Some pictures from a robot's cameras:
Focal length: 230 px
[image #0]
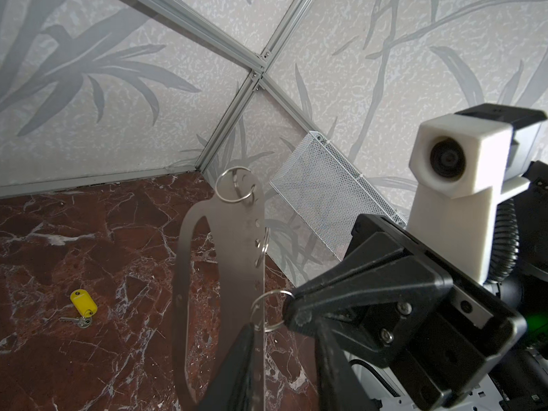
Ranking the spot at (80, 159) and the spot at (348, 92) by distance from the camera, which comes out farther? the spot at (348, 92)
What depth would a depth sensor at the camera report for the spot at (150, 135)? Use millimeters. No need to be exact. approx. 614 mm
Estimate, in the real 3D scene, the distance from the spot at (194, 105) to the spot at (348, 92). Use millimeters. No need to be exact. approx. 429 mm
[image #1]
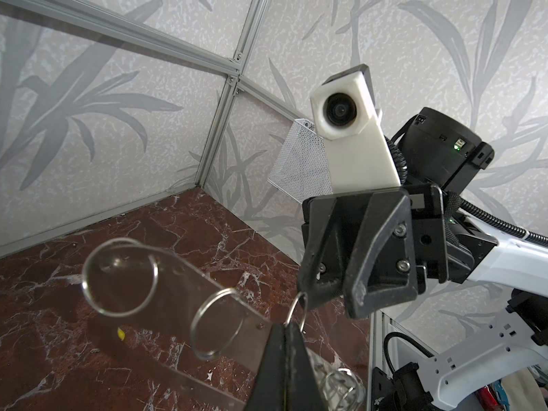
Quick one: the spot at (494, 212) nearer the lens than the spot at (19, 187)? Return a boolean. false
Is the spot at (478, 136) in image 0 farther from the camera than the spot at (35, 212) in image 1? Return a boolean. false
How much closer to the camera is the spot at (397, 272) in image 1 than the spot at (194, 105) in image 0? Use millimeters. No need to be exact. 506 mm
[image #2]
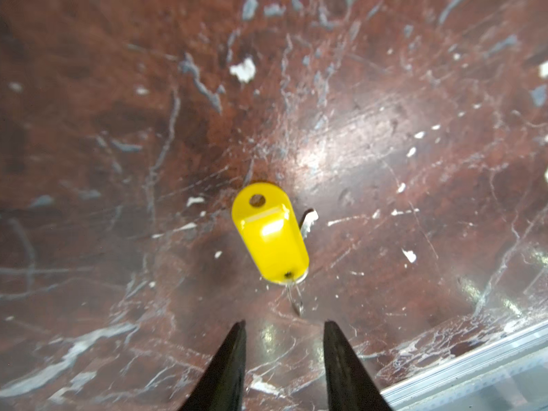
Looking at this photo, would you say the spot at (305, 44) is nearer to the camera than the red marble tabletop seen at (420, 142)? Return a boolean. true
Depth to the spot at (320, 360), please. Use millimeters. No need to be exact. approx. 167 mm
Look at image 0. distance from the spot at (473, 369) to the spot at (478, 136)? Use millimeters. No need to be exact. approx. 107 mm
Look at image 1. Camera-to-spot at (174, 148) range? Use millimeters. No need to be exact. approx. 700 mm
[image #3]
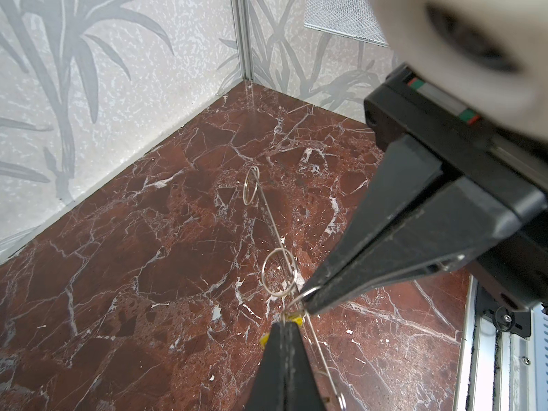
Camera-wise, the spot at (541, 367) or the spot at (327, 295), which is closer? the spot at (327, 295)
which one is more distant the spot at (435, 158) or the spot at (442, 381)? the spot at (442, 381)
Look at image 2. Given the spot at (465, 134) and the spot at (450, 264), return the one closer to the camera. the spot at (465, 134)
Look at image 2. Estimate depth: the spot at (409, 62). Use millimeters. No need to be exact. approx. 68 mm
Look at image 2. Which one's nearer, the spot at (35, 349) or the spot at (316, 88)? the spot at (316, 88)
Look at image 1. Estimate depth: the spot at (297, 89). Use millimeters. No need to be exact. approx. 667 mm
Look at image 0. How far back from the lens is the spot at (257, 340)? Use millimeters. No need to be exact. approx. 114 mm
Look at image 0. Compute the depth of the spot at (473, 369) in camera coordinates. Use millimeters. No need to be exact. approx. 111 mm
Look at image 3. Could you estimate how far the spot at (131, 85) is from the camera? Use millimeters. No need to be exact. approx. 529 mm
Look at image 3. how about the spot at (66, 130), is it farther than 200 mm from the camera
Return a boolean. true
